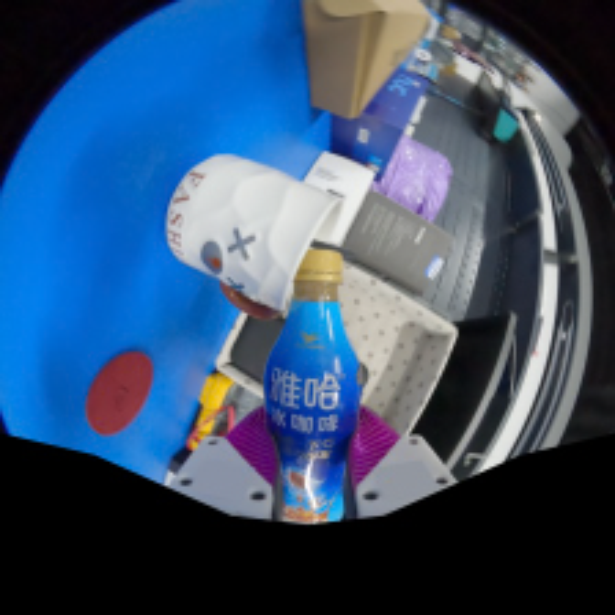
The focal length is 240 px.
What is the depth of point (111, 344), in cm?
12.0
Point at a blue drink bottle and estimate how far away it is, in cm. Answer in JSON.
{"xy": [311, 374], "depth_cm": 10.2}
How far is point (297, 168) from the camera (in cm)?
28.2
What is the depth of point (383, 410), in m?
0.429
